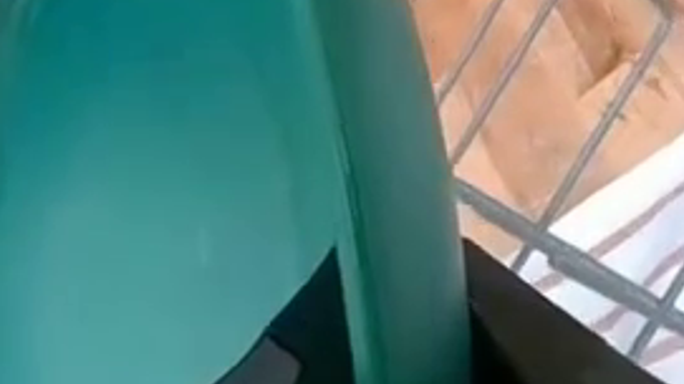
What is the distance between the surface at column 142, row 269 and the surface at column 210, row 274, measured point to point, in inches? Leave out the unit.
1.1
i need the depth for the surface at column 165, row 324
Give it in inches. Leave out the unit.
7.3
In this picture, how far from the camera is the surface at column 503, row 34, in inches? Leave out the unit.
18.6
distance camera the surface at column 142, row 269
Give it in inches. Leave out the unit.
7.5
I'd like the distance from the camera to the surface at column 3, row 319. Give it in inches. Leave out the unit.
9.3
